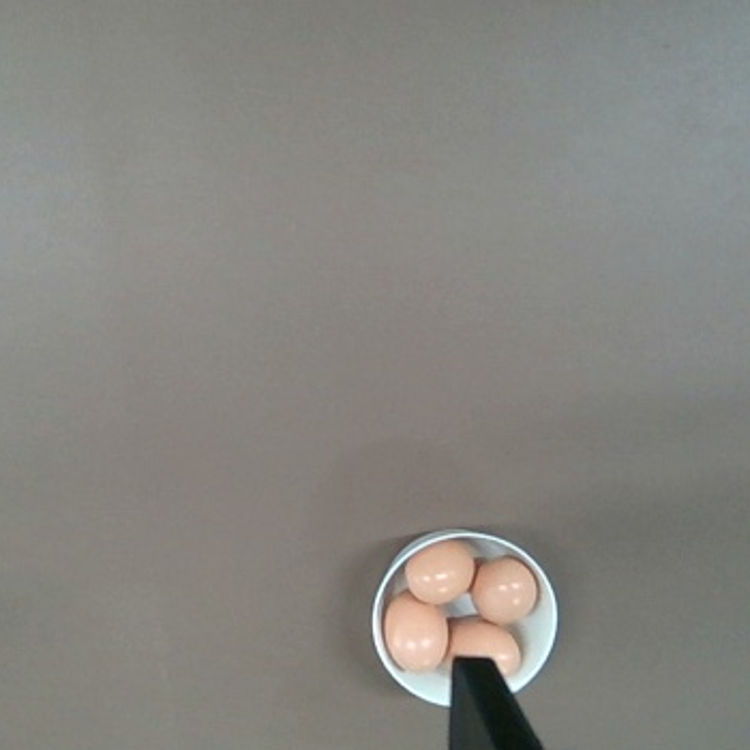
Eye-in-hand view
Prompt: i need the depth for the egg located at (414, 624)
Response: approx. 532 mm

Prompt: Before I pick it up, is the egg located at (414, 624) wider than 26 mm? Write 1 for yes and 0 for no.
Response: 1

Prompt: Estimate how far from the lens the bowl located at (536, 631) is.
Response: approx. 540 mm

